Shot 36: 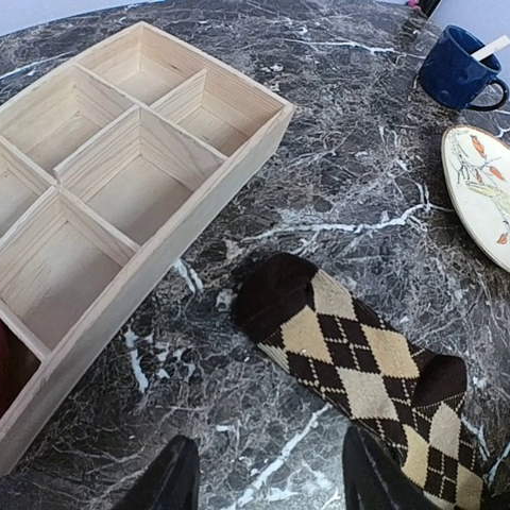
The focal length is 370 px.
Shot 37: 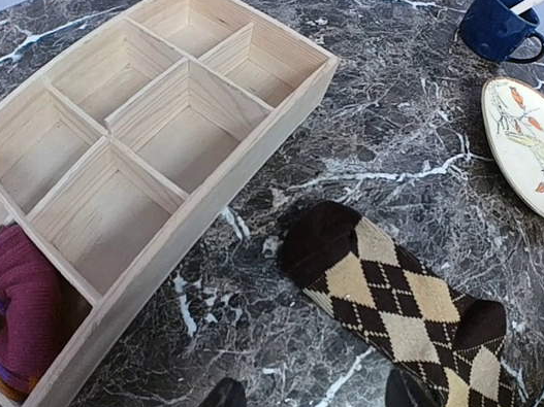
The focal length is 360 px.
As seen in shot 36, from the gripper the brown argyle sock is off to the right.
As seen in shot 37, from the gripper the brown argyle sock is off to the right.
